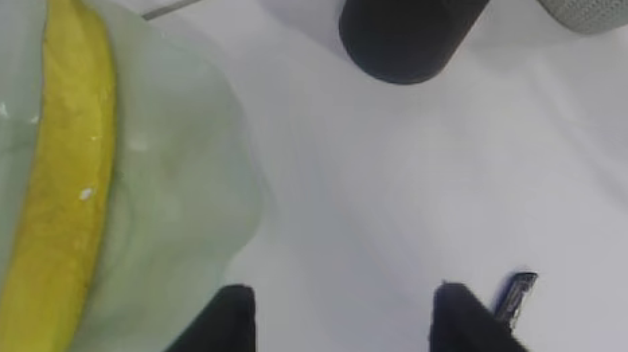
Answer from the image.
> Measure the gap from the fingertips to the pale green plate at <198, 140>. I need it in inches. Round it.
~10 in
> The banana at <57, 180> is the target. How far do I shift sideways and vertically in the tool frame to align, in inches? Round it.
5 in to the left; 2 in down
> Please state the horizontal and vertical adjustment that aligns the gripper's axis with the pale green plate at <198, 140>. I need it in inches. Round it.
3 in to the left; 2 in down
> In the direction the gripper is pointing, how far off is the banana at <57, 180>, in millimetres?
~190 mm
